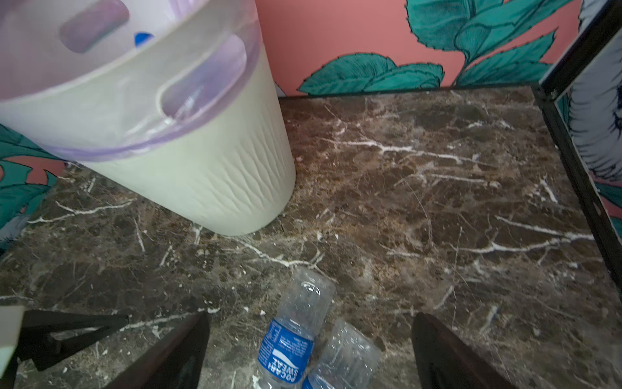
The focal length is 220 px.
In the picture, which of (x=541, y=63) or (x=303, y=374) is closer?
(x=303, y=374)

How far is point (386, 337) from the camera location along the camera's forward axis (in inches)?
11.79

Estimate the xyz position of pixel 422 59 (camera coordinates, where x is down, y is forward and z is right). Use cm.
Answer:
(-28.3, 46.5, 24.3)

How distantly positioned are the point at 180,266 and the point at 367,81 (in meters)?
0.549

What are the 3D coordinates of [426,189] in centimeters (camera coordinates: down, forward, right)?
(-1.9, 38.1, 20.7)

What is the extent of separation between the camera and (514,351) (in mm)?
270

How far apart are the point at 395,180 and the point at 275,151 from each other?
0.224 metres

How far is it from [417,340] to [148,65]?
211 millimetres

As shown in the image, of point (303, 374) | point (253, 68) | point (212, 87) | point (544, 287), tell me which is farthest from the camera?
point (544, 287)

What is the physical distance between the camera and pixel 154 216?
1.516 ft

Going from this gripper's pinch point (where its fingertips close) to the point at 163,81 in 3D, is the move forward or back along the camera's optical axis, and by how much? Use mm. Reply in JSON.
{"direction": "forward", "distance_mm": 62}

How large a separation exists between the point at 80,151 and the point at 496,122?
59.6cm

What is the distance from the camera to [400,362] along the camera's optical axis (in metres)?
0.285

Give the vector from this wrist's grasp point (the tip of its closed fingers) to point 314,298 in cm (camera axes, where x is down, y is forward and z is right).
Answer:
(6.6, 18.6, 0.9)

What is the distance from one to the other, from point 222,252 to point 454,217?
0.401 metres

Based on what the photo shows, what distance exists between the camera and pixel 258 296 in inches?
13.91

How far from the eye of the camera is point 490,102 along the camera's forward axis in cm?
43.4

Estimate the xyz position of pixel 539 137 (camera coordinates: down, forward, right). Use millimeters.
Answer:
(-104, 384, 408)

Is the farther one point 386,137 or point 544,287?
point 386,137

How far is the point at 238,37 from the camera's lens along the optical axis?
0.189m

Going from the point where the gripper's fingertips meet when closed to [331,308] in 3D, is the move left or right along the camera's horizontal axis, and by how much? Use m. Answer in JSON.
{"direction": "right", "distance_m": 0.035}

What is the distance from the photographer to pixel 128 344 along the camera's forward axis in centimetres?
35.6

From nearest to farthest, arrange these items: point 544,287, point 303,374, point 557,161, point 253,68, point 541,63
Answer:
point 253,68 < point 303,374 < point 544,287 < point 557,161 < point 541,63

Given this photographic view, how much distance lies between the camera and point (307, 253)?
1.212ft

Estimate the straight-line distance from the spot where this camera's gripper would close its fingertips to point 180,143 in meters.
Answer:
0.181

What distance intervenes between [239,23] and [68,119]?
0.142 metres

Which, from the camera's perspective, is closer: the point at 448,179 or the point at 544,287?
the point at 544,287
